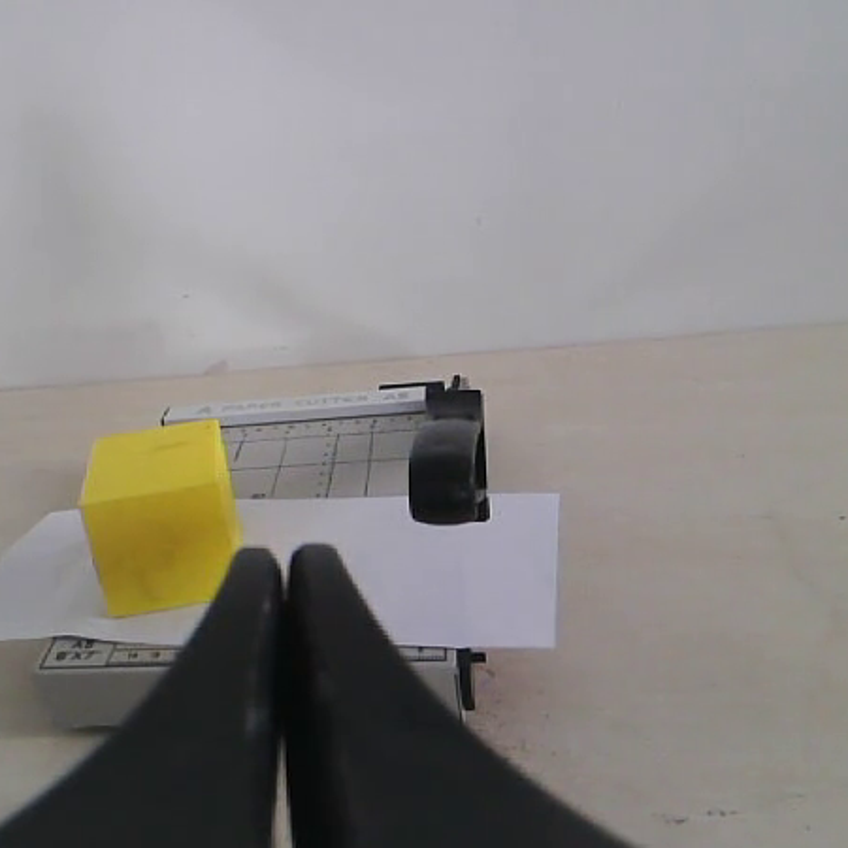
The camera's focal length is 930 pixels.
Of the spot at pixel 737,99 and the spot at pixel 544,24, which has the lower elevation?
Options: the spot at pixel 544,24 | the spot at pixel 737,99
the spot at pixel 737,99
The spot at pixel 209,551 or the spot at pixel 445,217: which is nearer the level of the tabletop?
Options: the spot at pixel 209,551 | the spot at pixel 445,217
the spot at pixel 209,551
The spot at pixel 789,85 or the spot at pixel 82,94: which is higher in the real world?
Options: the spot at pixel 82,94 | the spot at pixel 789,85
the spot at pixel 82,94
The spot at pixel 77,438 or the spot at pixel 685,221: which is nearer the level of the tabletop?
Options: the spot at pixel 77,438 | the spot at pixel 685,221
the spot at pixel 77,438
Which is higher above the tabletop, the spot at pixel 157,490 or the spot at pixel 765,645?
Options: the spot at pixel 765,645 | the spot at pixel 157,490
the spot at pixel 157,490
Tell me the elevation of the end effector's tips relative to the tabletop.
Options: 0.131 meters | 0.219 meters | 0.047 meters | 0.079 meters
0.219 meters
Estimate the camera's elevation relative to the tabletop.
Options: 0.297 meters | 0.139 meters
0.297 meters
